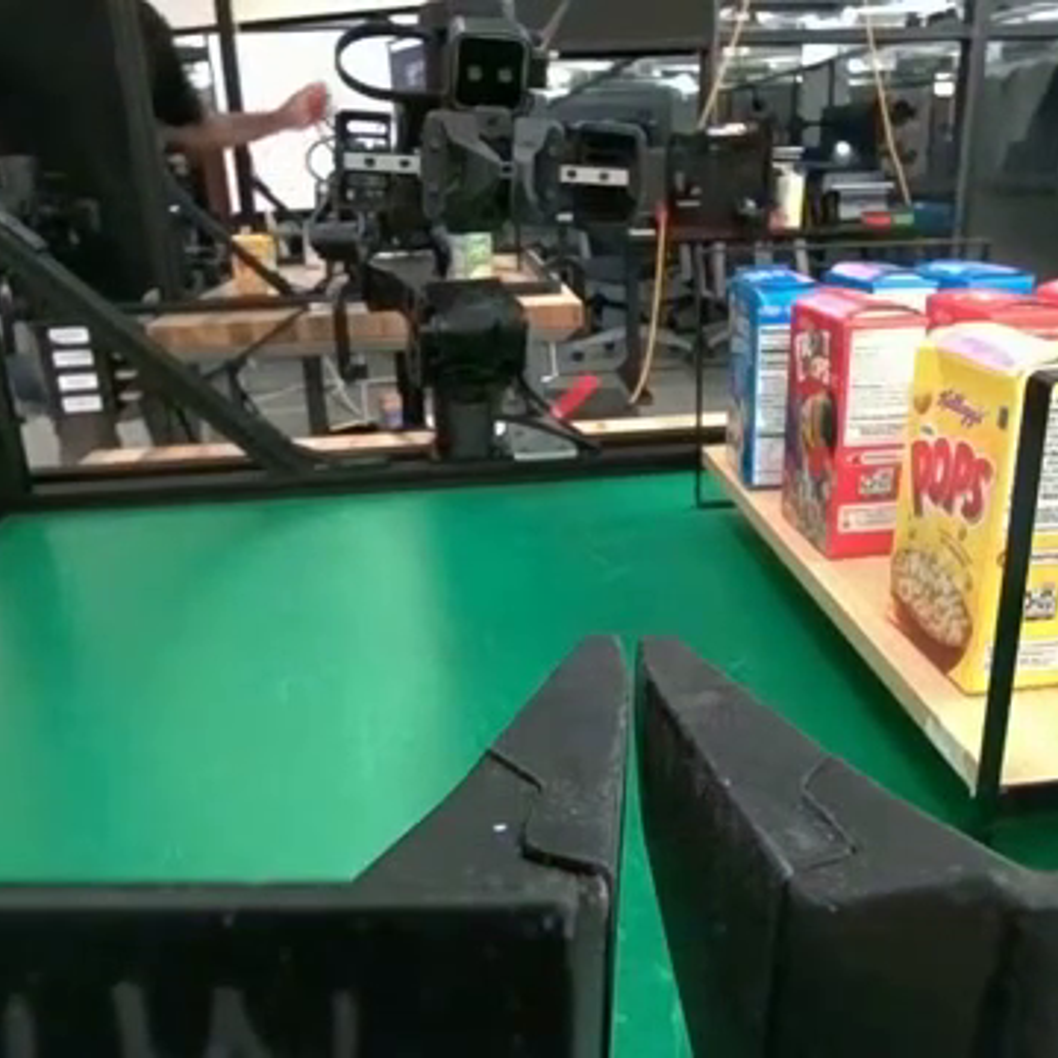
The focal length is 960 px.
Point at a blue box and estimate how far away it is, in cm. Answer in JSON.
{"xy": [768, 289], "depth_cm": 55.0}
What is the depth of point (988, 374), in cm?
33.3
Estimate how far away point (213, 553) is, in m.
0.634
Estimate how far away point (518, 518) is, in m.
0.670
